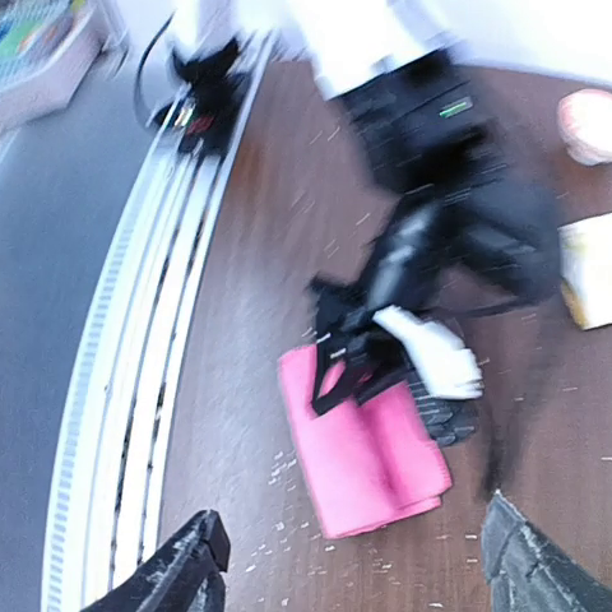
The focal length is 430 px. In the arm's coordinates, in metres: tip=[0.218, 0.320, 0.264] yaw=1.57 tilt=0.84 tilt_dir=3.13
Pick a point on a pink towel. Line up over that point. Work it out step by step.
Pink towel: pixel (375, 472)
Spot straight below the gripper: (353, 504)
Offset right in the image ≈ 0.017 m
Offset up in the image ≈ 0.024 m
Image right, in the arm's axes = (cos(yaw), sin(yaw)) = (cos(1.57), sin(1.57)) = (0.001, 1.000)
Image up, in the arm's axes = (-sin(yaw), cos(yaw)) = (-1.000, 0.001)
Move = offset right × image right + offset up × image up = 0.017 × (0.001, 1.000) + 0.024 × (-1.000, 0.001) = (-0.024, 0.017) m
Target = tip + move = (0.218, 0.320) + (-0.024, 0.017) = (0.194, 0.337) m
Distance to move = √((-0.024)² + 0.017²) = 0.029 m
Lined up to begin with (within 0.02 m)? 0.029 ≥ 0.02, so no
